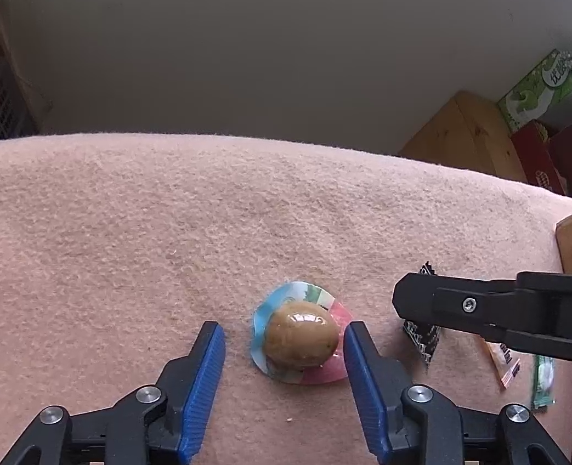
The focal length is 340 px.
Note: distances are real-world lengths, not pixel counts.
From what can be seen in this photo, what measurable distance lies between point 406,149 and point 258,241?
88.2 centimetres

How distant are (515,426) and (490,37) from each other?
0.749m

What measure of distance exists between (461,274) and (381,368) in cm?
10.6

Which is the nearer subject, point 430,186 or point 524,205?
point 430,186

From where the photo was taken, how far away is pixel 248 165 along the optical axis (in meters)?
0.152

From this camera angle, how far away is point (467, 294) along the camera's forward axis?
0.101 meters

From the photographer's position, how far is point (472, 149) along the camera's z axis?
0.669 metres

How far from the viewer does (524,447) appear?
0.049 meters

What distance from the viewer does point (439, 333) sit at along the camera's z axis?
140mm

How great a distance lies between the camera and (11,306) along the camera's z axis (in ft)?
0.330

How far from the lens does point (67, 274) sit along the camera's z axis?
11.3 cm

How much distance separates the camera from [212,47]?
1.793ft

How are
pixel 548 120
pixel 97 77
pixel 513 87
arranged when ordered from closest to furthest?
pixel 97 77 < pixel 548 120 < pixel 513 87

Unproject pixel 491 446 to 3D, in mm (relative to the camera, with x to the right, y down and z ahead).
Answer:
(51, 52, 59)

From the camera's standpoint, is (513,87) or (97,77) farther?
(513,87)

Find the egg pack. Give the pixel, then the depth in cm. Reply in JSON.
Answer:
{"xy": [300, 340], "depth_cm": 11.6}

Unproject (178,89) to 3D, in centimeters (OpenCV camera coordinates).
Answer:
(-22.3, -30.1, 63.5)

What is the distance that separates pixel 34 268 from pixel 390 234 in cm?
16.3
